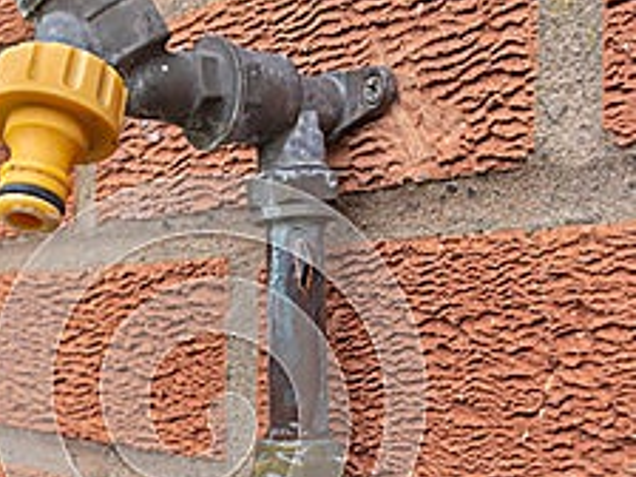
Q: Say the depth of the surface at 310,475. Use meters.
A: 0.604 meters
Q: Compare the depth of the surface at 38,452 and the yellow hose connector; which is closer to the camera?
A: the yellow hose connector
Q: I want to know how far the red brick at 404,26 is from the camera. Use meters.
A: 0.614 meters
Q: Find the distance between the vertical pipe at 296,330 and the camera. Use meters.
A: 0.608 meters
Q: What's the spatial distance between the yellow hose connector at 49,126 and the red brick at 404,26 (meters)?
A: 0.138 meters
